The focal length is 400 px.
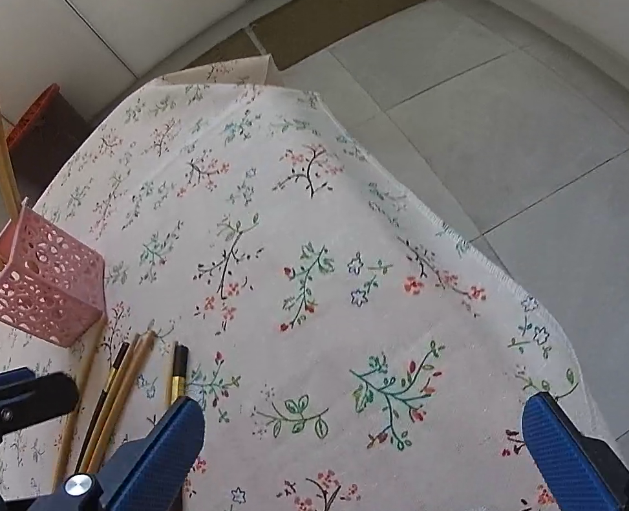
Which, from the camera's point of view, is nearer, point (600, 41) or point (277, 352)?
point (277, 352)

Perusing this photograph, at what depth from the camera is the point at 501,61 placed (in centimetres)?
59.5

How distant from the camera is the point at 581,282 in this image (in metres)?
0.388

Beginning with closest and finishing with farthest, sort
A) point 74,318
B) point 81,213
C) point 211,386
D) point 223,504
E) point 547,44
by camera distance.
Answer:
point 223,504
point 211,386
point 74,318
point 81,213
point 547,44

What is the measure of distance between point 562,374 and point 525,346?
0.083 ft

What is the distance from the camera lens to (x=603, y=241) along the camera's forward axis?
394 millimetres

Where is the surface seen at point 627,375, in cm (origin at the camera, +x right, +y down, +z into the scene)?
(33.7, 12.5, 32.0)

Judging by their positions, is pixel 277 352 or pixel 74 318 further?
pixel 74 318

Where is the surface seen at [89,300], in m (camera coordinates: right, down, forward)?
(-0.188, 0.033, 0.292)

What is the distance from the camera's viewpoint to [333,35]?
2.764 feet

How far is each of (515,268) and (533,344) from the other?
0.943 ft

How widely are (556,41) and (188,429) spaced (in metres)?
0.809

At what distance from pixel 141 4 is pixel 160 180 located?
2.930 ft

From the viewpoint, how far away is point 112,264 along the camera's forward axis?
32.9cm

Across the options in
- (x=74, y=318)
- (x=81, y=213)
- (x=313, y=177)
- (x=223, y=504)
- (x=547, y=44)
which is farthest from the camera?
(x=547, y=44)

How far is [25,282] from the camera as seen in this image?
0.243 m

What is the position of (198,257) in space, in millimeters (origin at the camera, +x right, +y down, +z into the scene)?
(-83, 1, 277)

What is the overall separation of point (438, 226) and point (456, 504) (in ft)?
0.553

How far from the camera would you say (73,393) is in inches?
5.87

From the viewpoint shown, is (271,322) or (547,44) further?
(547,44)

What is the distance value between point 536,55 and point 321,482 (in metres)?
0.735

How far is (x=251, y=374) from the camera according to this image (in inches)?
8.45

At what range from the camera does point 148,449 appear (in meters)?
0.081
